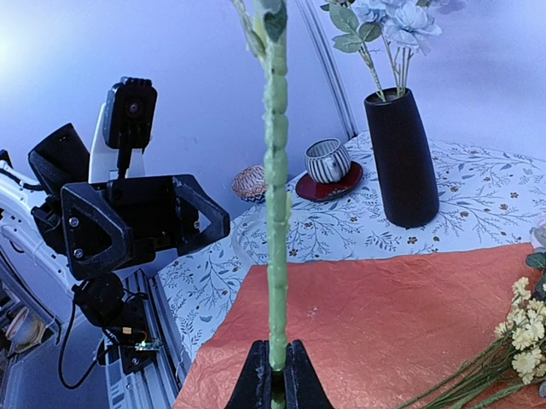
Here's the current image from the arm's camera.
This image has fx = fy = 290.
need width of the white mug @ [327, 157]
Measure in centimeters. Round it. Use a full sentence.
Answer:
The white mug @ [327, 157] measures 10 centimeters across.
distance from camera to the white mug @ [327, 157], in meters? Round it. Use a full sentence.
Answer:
The white mug @ [327, 157] lies at roughly 0.59 meters from the camera.
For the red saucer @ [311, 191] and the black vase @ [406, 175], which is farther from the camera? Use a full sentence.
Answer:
Between the red saucer @ [311, 191] and the black vase @ [406, 175], the object deeper in the scene is the red saucer.
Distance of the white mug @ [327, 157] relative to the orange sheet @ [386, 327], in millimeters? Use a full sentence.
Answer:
Measured point to point, the orange sheet @ [386, 327] and the white mug @ [327, 157] are 370 millimeters apart.
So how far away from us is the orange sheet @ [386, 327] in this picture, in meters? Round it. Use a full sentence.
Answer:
The distance between the lens and the orange sheet @ [386, 327] is 0.32 meters.
